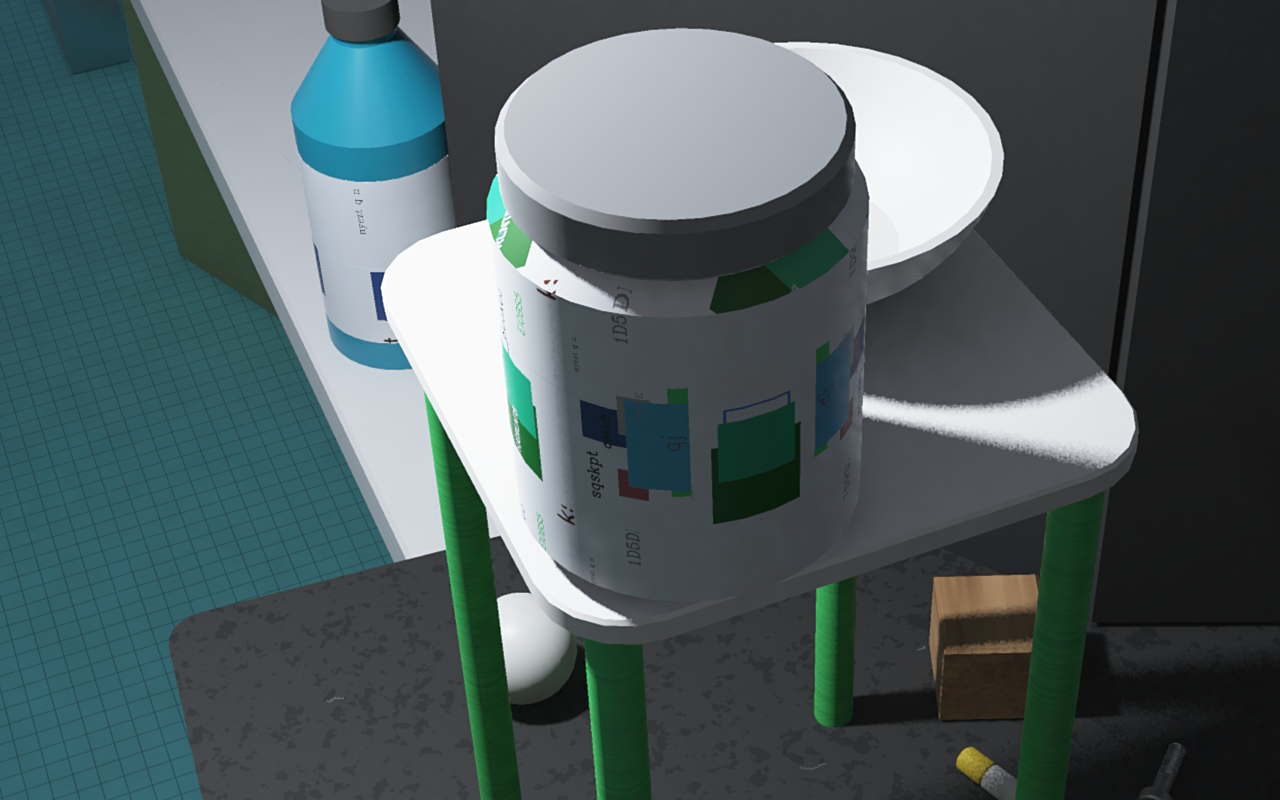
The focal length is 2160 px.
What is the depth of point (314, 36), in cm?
114.4
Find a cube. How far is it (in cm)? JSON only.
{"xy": [982, 644], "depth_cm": 74.6}
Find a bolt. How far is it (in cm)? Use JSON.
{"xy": [1165, 775], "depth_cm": 73.6}
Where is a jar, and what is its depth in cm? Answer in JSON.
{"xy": [682, 310], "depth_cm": 42.6}
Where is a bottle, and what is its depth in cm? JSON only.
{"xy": [370, 167], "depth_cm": 86.3}
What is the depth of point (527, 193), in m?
0.43
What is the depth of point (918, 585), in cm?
82.0
